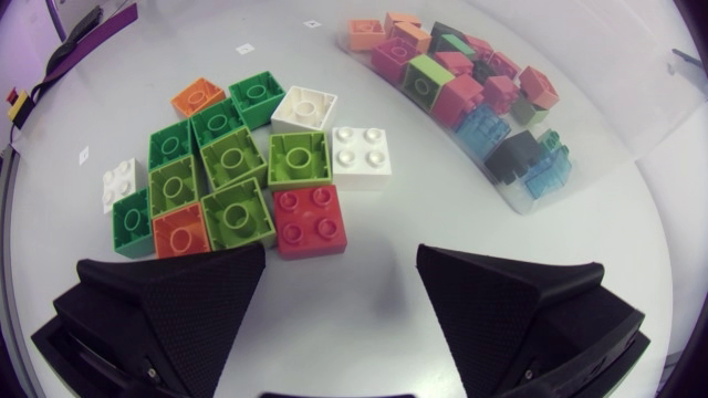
**The white brick located at (360, 147) width, in mm? Number only.**
30

**distance camera the orange brick located at (202, 94)
Answer in mm. Number only.**
149

**Quick one: the dark green duplo brick located at (257, 92) or the lime green brick located at (299, 153), which is farther out from the camera?**
dark green duplo brick

**Now find how far the orange brick located at (202, 94) is from the lime green brick located at (299, 153). Answer in mm. Number only.**
90

